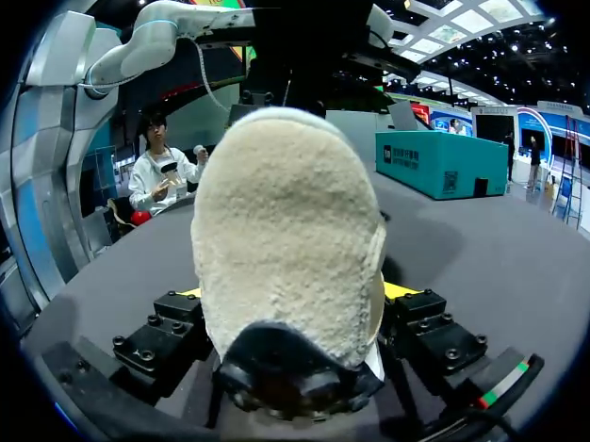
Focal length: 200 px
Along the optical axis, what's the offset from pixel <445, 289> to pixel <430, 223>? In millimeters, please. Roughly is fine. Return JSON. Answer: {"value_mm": 117}
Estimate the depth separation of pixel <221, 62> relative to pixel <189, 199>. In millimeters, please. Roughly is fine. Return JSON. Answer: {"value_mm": 1552}
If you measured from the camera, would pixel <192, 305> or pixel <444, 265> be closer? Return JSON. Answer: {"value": "pixel <192, 305>"}
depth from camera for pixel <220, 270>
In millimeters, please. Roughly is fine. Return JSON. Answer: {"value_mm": 56}
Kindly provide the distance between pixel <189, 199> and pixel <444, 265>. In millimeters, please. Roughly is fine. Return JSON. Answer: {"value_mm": 555}
